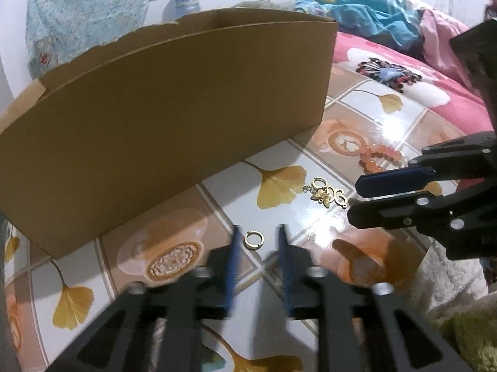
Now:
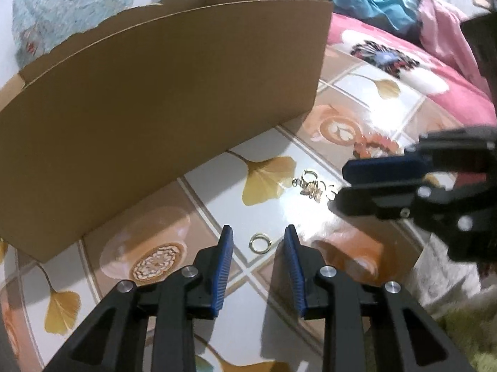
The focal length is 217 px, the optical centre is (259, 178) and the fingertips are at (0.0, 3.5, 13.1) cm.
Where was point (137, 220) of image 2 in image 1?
[156, 221]
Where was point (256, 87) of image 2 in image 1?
[269, 102]
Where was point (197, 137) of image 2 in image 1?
[216, 147]
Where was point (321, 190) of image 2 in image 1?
[330, 195]
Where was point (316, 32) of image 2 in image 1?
[323, 52]
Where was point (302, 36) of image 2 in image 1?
[310, 56]
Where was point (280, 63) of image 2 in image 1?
[290, 81]
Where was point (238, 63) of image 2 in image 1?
[252, 80]
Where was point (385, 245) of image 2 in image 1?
[392, 246]
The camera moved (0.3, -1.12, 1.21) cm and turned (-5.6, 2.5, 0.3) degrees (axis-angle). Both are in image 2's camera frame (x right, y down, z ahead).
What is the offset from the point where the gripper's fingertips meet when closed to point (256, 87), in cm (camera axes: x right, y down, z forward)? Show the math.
In image 1: (269, 102)
Lens distortion: too large to triangulate
Depth ~ 14.1 cm
Right of the camera ~ -0.2 cm
Down from the camera ~ -6.3 cm
Offset = (right, down, depth) - fingertips = (-0.2, -6.3, 14.1) - (0.0, 3.5, 13.1) = (-0.2, -9.8, 1.0) cm
Between the fingers? no
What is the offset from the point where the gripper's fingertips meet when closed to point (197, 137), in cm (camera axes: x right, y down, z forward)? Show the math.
In image 1: (216, 147)
Lens distortion: small
Without the rotation = (216, 147) rotated by (5.6, -2.5, -0.3) degrees = (205, 125)
Parallax in y = 125 - 137 = -12 px
Pixels from centre = 125 - 178 = -53 px
Depth = (focal length * move down - pixels from centre * move ahead) / parallax = (217 * (-1.12) - (-53) * 1.21) / (-12) = (-243.04 - (-64.13)) / (-12) = -178.91 / (-12) = 14.9 cm
Right of the camera ~ -4.4 cm
Down from the camera ~ -2.9 cm
Offset = (right, down, depth) - fingertips = (-4.4, -2.9, 14.9) - (0.0, 3.5, 13.1) = (-4.4, -6.4, 1.8) cm
Between the fingers? no
